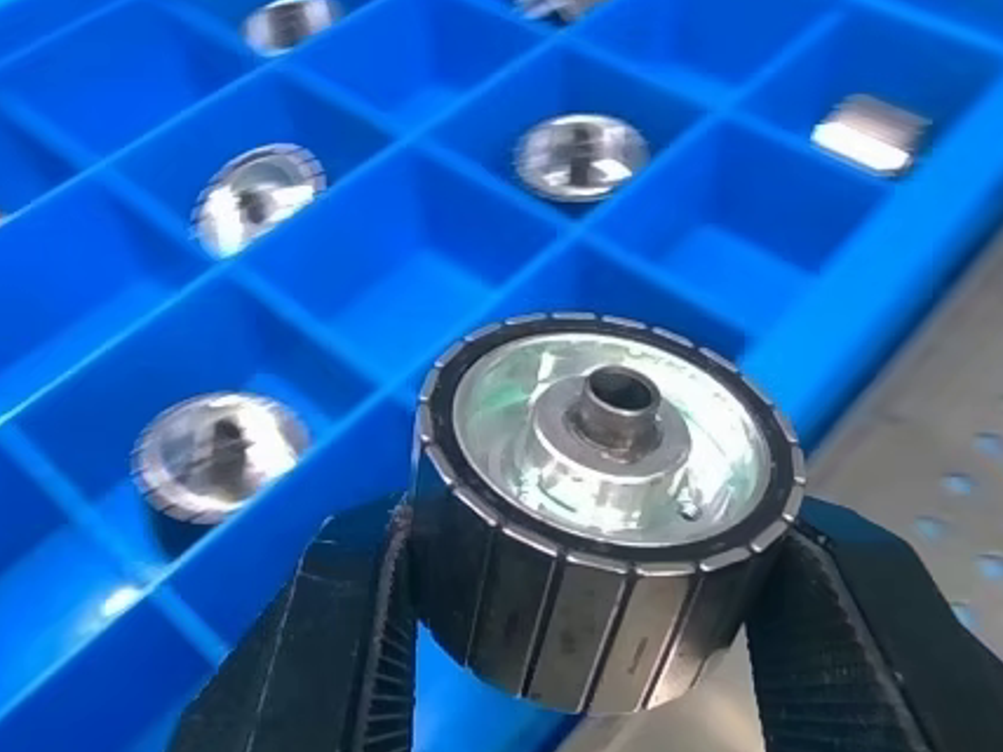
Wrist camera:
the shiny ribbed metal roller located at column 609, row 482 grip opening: 33 mm.
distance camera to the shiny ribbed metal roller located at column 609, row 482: 82 mm.
